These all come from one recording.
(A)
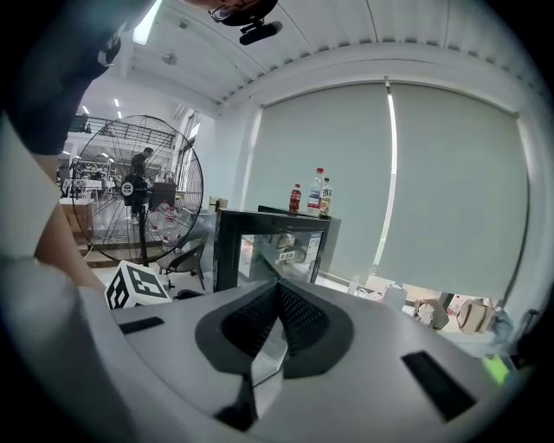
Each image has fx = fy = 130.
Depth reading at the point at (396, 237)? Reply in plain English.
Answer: Somewhere near 85.8 cm.
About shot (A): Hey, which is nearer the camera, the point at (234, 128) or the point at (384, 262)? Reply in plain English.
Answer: The point at (384, 262) is in front.
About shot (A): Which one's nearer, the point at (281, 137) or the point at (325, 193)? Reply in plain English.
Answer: Closer: the point at (325, 193)
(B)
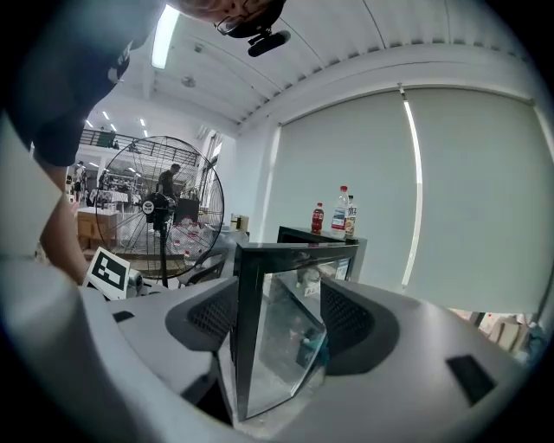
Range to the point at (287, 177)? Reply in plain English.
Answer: 174.0 cm from the camera.
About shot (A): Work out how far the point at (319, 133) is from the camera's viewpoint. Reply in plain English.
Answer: 125.5 cm, roughly.
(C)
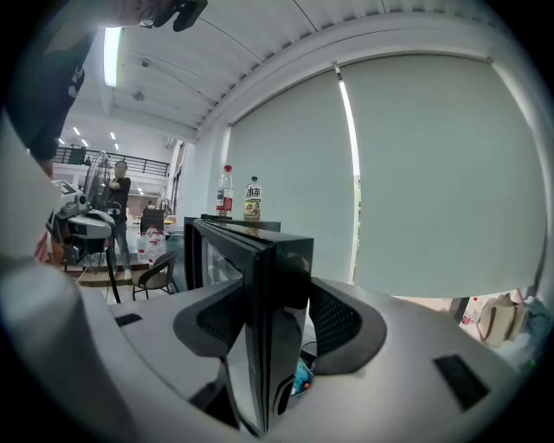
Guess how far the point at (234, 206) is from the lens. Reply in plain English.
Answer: Somewhere near 164.4 cm.
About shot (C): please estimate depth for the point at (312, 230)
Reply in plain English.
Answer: Around 97.9 cm.
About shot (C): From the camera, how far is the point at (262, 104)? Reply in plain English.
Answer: It's 142.3 cm away.
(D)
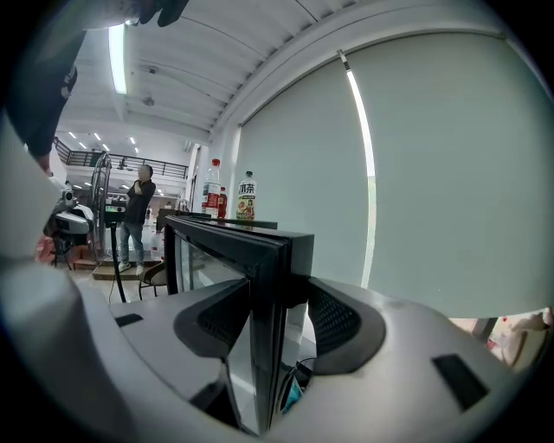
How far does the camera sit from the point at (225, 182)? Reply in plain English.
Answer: Somewhere near 182.0 cm.
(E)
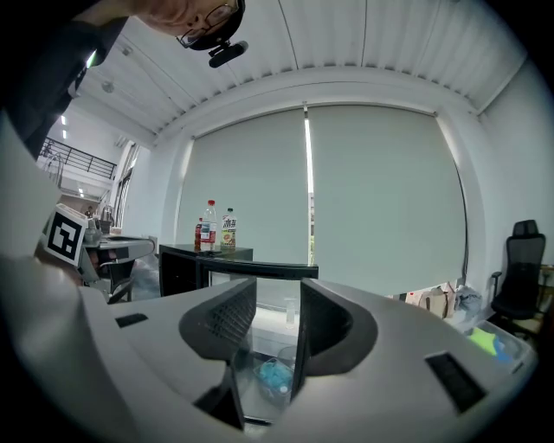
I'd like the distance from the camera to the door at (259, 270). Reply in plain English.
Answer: 35.7 cm or so.
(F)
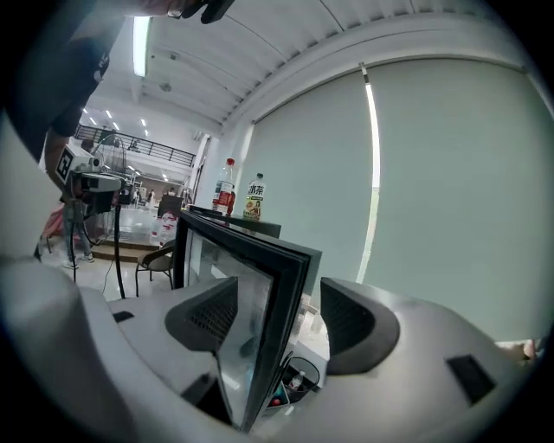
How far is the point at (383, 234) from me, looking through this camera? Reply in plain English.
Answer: It's roughly 60.0 cm from the lens.
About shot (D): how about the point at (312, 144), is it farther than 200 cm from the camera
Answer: no
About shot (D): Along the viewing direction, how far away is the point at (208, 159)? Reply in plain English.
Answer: The point at (208, 159) sits about 251.1 cm away.
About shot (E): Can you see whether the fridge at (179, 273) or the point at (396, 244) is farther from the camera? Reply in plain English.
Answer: Looks like the point at (396, 244).
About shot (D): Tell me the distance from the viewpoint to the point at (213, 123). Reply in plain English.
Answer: Somewhere near 219.0 cm.
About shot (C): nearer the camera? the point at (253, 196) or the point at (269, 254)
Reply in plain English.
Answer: The point at (269, 254) is nearer the lens.
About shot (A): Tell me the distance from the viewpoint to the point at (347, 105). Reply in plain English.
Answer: About 105.2 cm from the camera.
